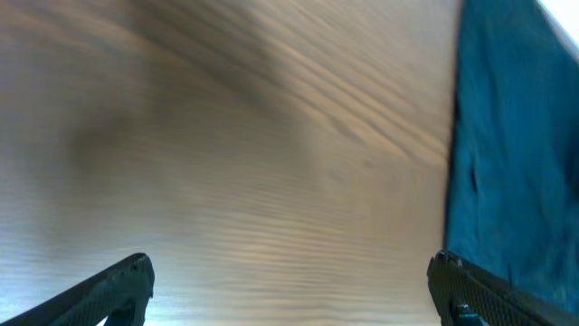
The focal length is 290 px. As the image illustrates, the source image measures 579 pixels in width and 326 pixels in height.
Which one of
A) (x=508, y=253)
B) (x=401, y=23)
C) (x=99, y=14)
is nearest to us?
(x=99, y=14)

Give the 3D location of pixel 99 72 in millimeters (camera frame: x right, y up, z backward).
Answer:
(-106, 50, -161)

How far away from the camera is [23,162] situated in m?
0.142

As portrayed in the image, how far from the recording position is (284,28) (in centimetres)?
22.8

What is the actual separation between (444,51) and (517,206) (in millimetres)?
236

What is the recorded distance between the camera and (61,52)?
15.2 cm

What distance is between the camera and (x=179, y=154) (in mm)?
181

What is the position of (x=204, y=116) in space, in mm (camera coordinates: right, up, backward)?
(-56, 31, -191)

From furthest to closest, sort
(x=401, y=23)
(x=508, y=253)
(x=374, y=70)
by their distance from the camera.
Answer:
1. (x=508, y=253)
2. (x=401, y=23)
3. (x=374, y=70)

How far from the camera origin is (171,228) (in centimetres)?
17.6

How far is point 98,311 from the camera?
0.069 meters

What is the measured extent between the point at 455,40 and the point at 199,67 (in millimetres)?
330

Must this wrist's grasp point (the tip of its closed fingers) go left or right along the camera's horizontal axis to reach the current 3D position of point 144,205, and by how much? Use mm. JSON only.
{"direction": "left", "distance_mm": 84}

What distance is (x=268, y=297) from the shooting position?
207 millimetres

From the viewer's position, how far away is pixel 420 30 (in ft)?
1.068

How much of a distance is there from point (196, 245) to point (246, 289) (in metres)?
0.047

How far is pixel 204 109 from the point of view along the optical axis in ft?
0.626

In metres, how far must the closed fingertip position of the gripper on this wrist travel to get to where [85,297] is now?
0.054

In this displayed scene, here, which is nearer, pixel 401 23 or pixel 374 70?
pixel 374 70

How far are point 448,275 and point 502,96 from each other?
40.8 centimetres

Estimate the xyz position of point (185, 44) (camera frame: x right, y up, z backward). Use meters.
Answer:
(-0.067, 0.076, -0.187)

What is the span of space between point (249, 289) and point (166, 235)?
67 mm

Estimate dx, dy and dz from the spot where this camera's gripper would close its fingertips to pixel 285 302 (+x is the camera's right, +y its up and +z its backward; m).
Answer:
(-0.003, -0.067, -0.118)

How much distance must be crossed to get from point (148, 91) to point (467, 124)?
14.00 inches

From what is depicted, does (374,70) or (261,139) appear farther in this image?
(374,70)

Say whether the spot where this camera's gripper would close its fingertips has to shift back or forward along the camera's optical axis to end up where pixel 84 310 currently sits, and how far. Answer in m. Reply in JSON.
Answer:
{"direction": "back", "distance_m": 0.031}

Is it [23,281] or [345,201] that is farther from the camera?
[345,201]
